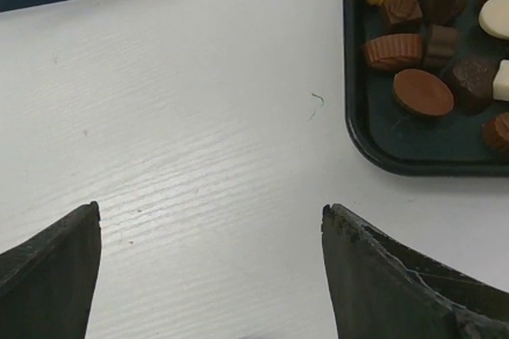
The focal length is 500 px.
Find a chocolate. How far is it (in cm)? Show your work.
Position in the image: (424, 96)
Opposite edges: (393, 79), (453, 109)
Apparent size = √((453 − 393)² + (109 − 79)²) = 67 px
Actual size ≈ 3.8 cm
Depth = focal length × actual size ÷ apparent size = 500 × 3.8 ÷ 67 = 28.4 cm
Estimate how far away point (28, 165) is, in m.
0.348
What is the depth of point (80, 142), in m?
0.347
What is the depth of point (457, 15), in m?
0.317
